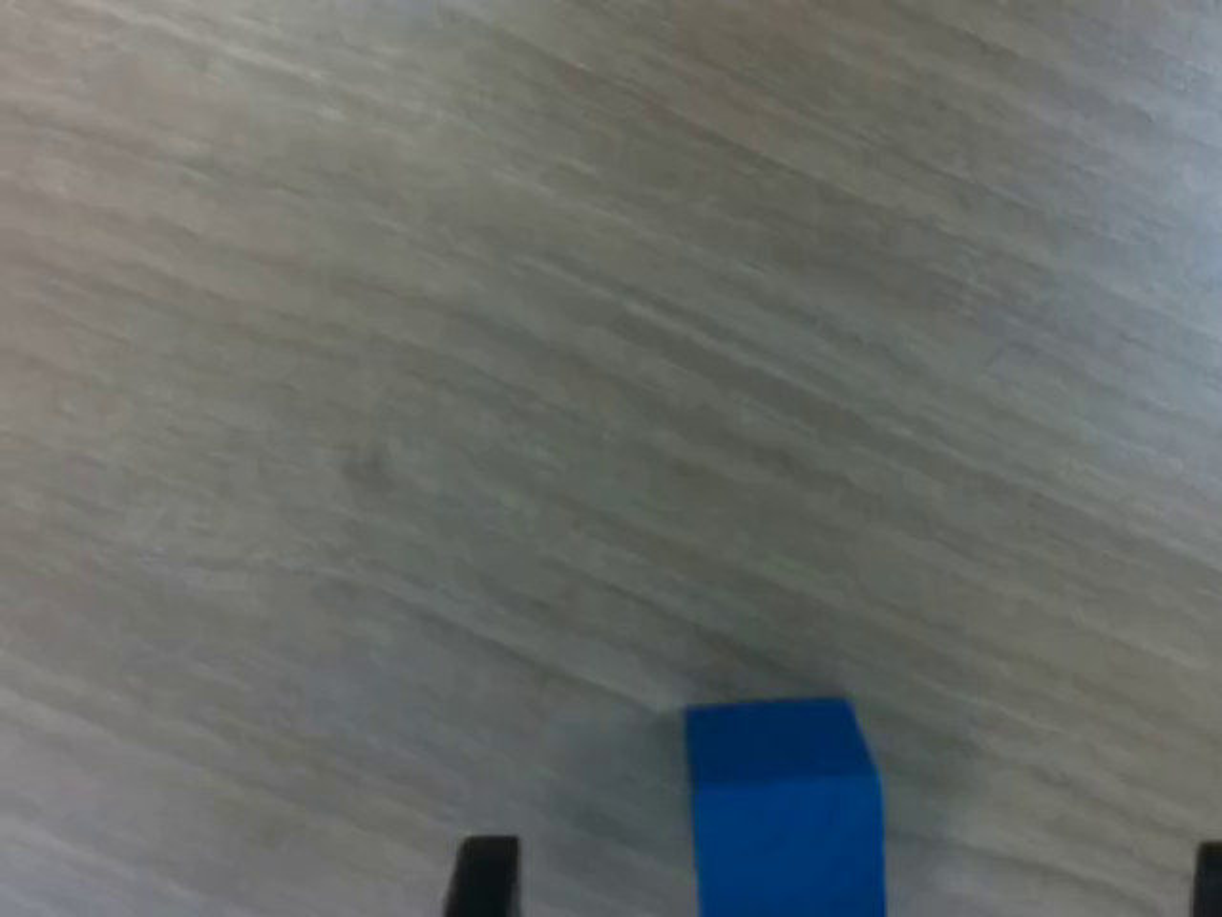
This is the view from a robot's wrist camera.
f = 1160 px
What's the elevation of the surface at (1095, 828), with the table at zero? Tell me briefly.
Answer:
It's 0 mm up.
